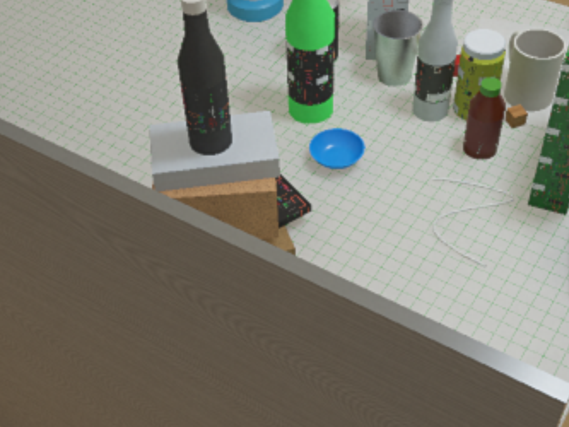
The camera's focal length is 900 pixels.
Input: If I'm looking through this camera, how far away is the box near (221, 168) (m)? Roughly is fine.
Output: It's 1.2 m away.
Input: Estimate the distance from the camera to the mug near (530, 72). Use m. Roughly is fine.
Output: Depth: 1.5 m.
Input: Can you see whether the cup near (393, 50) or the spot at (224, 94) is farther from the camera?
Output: The cup near (393, 50), it's more distant.
